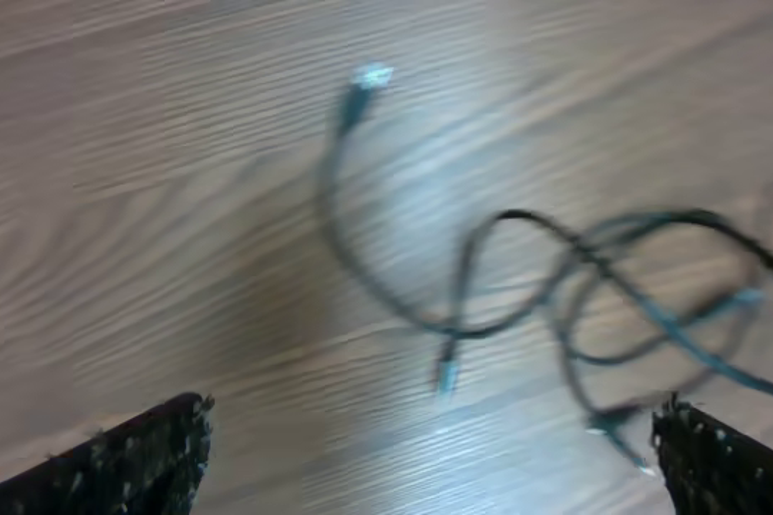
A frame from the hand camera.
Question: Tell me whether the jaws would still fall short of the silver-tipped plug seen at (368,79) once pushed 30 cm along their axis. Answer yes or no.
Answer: no

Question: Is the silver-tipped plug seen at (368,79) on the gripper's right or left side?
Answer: left

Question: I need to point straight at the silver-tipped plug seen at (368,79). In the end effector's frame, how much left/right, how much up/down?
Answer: left: 4.4 cm and up: 4.6 cm

